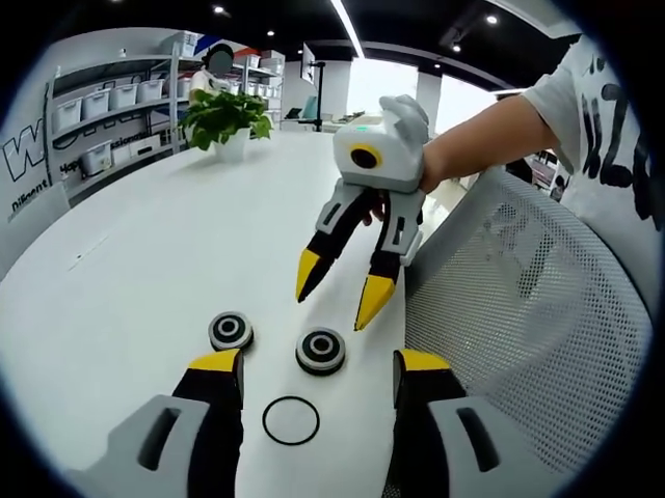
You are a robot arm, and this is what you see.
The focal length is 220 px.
[INFO] camera range to the spot at 284,258 (cm): 29.2
[INFO] 3D dist the spot at 284,258 to the spot at 243,265 (cm): 5.6
[INFO] depth difference (the spot at 377,232 farther than the spot at 336,192) (cm): 14.6
[INFO] foreground pick, the spot at 240,248 vs the spot at 274,220: spot at 240,248
[INFO] distance from camera to the spot at 268,226 (cm): 35.8
